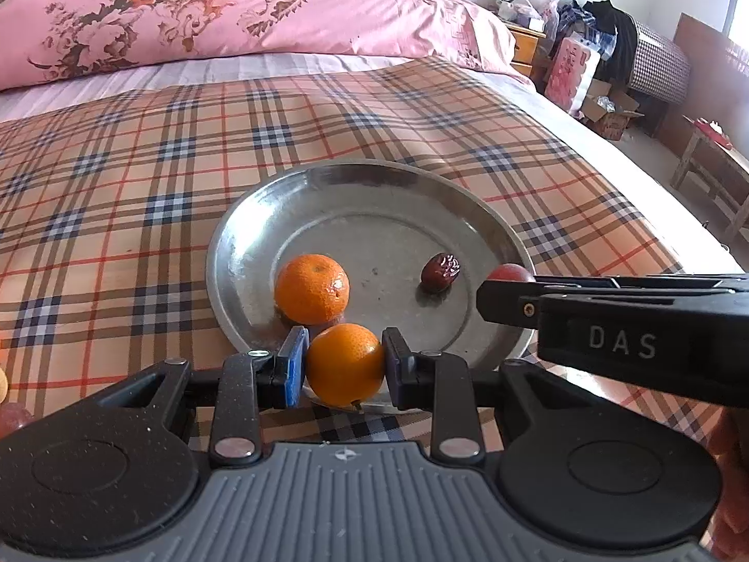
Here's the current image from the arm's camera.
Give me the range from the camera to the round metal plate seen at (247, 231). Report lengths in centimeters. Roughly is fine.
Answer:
25 cm
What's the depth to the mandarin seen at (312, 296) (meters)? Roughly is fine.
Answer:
0.21 m
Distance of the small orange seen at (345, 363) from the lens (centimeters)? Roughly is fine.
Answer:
13 cm
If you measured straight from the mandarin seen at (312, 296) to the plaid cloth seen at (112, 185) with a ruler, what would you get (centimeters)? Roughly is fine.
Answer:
23 cm
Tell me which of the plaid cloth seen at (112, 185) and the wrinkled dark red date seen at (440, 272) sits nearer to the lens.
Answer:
the wrinkled dark red date
